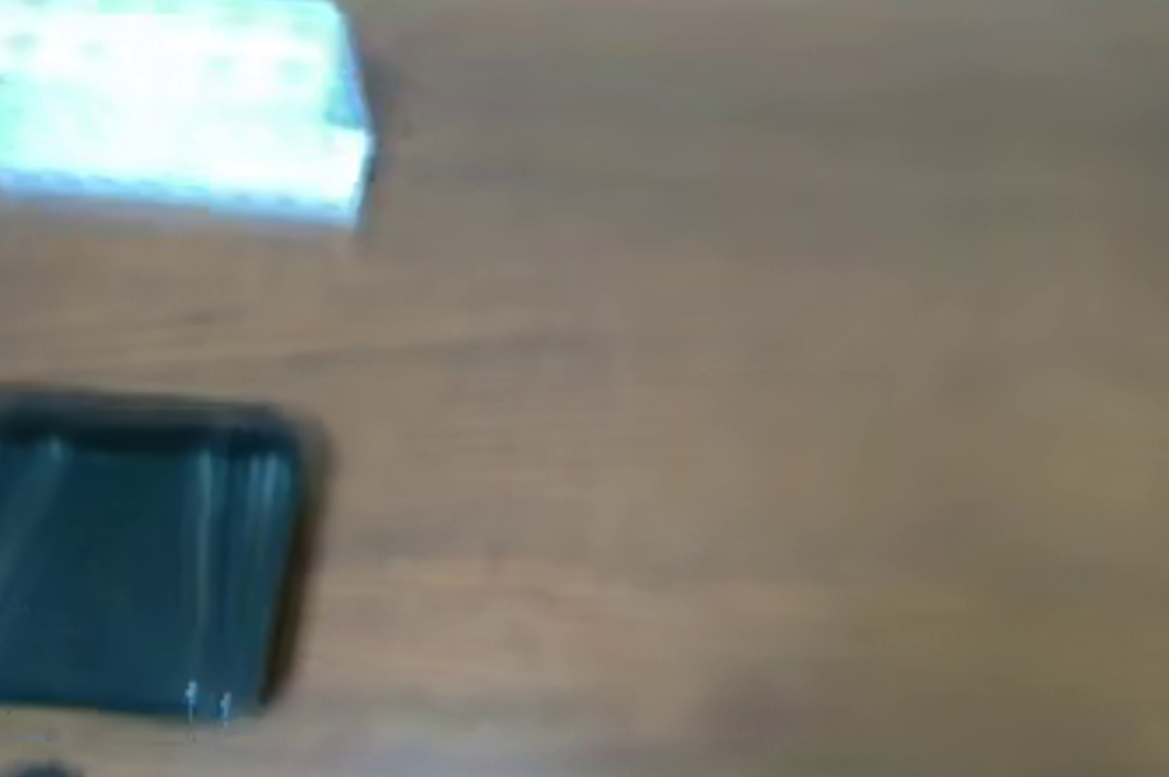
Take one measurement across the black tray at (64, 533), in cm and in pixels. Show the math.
Physical span ≈ 13.3 cm
Opposite edges: (31, 702), (56, 392)
Span in pixels = √((56 − 31)² + (702 − 392)²) = 311 px
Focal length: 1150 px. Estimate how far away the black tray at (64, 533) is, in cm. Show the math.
Distance = focal length × physical span / span in pixels = 1150 × 13.3 / 311 = 49.2 cm
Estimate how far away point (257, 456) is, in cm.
50.3
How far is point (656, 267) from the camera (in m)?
0.560
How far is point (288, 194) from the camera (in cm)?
56.1
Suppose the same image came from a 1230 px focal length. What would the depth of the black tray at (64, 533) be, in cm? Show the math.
Distance = focal length × physical span / span in pixels = 1230 × 13.3 / 311 = 52.6 cm
